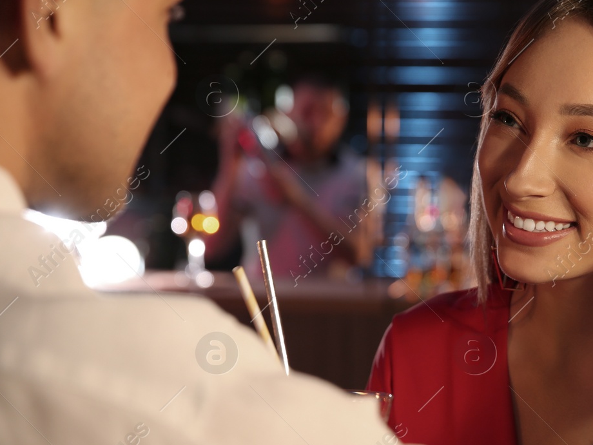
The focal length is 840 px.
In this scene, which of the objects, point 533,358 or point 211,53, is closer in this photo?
point 533,358

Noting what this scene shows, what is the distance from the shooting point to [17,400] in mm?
509

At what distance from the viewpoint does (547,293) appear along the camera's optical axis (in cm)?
156

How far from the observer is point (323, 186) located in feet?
14.7

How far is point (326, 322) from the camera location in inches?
136

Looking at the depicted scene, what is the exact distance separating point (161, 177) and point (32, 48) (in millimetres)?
6650

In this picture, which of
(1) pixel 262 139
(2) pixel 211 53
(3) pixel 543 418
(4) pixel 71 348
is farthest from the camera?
(2) pixel 211 53

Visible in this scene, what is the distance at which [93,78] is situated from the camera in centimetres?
69

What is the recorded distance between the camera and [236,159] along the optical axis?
4351mm

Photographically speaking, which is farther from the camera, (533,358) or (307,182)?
(307,182)

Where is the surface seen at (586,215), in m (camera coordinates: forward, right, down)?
(1.35, 0.48, -0.01)

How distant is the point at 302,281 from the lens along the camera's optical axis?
404 centimetres

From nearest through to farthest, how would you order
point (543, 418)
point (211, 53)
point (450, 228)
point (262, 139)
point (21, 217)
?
point (21, 217), point (543, 418), point (450, 228), point (262, 139), point (211, 53)

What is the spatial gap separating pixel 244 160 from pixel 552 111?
10.3 ft

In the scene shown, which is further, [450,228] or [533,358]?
[450,228]

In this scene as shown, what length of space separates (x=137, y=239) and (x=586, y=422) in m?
3.92

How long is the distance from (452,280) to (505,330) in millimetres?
1927

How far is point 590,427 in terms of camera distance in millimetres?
1414

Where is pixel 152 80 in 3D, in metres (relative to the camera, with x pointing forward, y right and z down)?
(0.74, -0.12, -0.12)

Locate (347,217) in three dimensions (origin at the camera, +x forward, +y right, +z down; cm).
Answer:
(438, 27, -3)

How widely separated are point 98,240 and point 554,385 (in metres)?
3.90

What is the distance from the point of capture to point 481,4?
16.8 ft

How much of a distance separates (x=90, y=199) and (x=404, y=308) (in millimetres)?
2697
